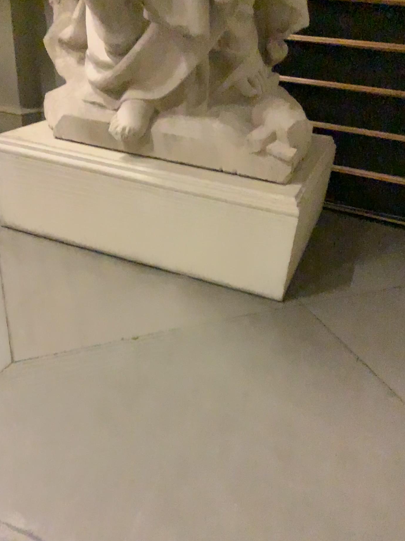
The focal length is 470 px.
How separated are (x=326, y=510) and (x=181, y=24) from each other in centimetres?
163

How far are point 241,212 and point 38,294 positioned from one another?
3.15 feet

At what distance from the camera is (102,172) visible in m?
2.20

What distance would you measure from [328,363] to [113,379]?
0.81 meters

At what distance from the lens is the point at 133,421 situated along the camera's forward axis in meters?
1.49

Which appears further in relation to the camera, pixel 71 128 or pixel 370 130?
pixel 370 130

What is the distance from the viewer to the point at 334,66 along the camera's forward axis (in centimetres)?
300

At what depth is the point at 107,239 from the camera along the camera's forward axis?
2.38m

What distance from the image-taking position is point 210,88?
84.6 inches

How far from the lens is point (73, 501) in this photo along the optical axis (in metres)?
1.24

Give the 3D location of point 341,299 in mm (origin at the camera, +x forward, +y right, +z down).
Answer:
(2231, 658, 136)

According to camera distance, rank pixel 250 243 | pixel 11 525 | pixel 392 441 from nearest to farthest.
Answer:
pixel 11 525, pixel 392 441, pixel 250 243

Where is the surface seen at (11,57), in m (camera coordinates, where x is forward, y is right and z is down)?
(3.90, -1.60, -1.78)

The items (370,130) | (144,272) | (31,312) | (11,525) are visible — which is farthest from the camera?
(370,130)

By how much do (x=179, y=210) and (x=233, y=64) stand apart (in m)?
0.70

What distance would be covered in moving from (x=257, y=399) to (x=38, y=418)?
72cm

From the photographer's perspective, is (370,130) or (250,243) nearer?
(250,243)

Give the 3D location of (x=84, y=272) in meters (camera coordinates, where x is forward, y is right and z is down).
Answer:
(2.25, -0.56, 0.01)

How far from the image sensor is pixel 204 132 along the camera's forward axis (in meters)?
2.09

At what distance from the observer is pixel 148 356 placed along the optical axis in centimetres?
176

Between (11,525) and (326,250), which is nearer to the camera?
(11,525)

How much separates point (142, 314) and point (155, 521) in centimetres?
92

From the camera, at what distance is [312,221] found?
2495 mm
